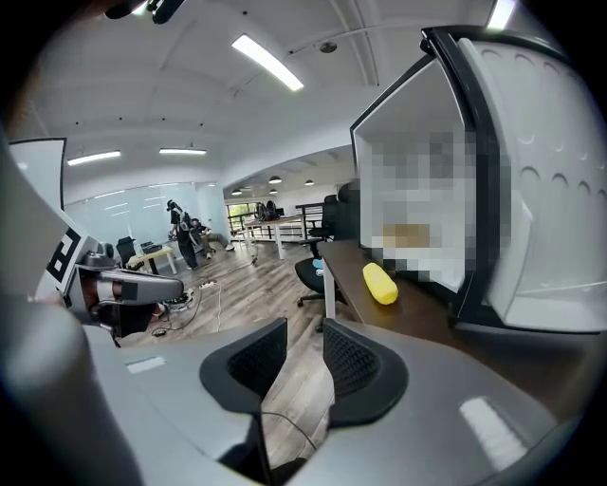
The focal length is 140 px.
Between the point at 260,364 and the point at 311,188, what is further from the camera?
the point at 311,188

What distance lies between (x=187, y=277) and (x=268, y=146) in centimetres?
359.4

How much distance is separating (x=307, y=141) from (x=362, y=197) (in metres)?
3.228

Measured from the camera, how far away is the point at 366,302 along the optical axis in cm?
28.4

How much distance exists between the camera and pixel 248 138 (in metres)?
3.330

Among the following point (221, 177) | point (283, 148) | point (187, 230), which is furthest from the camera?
point (221, 177)

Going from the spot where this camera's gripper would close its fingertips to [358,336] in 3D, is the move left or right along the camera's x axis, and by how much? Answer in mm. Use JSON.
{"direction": "right", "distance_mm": 38}

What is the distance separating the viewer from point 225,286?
1967mm

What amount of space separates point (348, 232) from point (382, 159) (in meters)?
0.815

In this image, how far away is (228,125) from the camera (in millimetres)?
2838

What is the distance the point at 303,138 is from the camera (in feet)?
9.438

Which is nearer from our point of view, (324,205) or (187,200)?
(324,205)

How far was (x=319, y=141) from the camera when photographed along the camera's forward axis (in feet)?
9.167

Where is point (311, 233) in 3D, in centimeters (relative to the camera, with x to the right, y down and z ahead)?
(15.4, -21.7, 298.2)

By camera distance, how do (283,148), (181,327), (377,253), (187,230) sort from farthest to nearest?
(283,148) → (187,230) → (181,327) → (377,253)

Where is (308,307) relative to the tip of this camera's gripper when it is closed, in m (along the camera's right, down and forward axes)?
(0.053, 0.594, 1.278)

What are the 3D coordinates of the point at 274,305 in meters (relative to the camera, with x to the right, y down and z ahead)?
(-0.323, 0.673, 1.473)

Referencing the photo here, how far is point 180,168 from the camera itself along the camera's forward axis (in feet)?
10.748

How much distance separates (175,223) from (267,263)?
6.967ft

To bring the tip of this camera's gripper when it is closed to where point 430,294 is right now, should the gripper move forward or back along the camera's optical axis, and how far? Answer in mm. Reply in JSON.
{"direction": "forward", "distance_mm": 143}

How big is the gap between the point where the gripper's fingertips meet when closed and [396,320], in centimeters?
22.4

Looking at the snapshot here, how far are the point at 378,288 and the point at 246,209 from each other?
5.367 m

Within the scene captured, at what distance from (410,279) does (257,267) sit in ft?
8.337

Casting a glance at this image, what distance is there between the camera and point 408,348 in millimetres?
51

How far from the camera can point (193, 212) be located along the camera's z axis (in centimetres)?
392.0

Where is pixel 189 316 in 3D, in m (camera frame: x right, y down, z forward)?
(-1.343, 0.855, 1.300)
